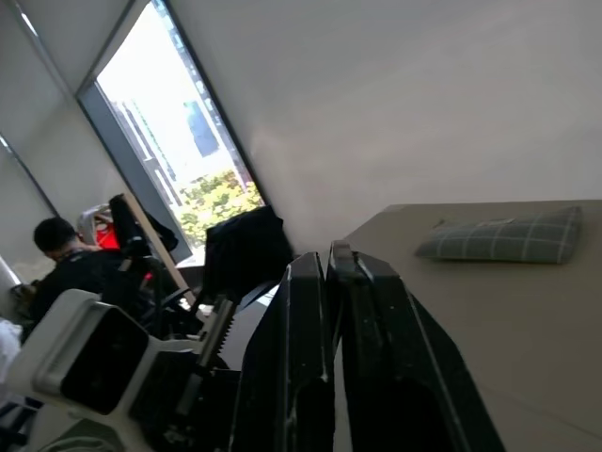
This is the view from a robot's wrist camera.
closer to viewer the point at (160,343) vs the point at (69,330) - the point at (69,330)
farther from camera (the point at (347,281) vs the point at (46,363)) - the point at (46,363)
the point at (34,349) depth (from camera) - 151 millimeters
